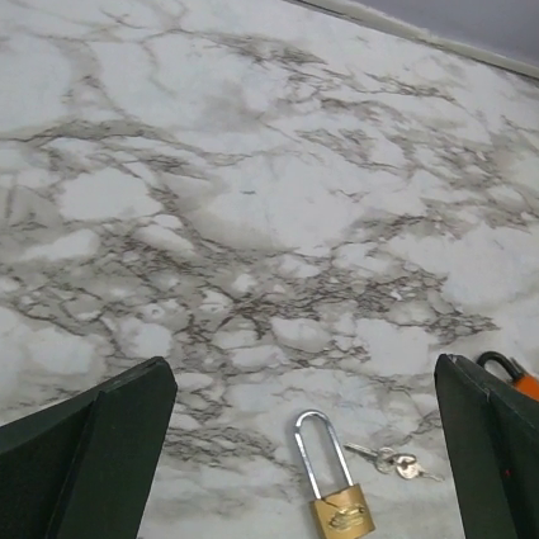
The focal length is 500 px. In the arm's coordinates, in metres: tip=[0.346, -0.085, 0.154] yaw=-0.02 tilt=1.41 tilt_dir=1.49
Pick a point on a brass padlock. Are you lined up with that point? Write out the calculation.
Brass padlock: at (335, 493)
Going straight down, the gripper lands at: (213, 462)
Offset right in the picture ≈ 0.067 m
Offset up in the picture ≈ -0.014 m
Picture right, in the arm's axes = (cos(yaw), sin(yaw)) = (cos(-0.02), sin(-0.02)) = (1.000, -0.020)
Picture up, in the arm's axes = (-sin(yaw), cos(yaw)) = (0.020, 1.000)
Move = offset right * picture right + offset up * picture up = 0.067 * (1.000, -0.020) + (-0.014) * (0.020, 1.000) = (0.067, -0.015) m
New position = tip + move = (0.346, -0.085) + (0.067, -0.015) = (0.413, -0.100) m
Length of the move = sqrt(0.067^2 + (-0.015)^2) = 0.069 m
Lined up (within 0.02 m)? 0.069 >= 0.02, so no
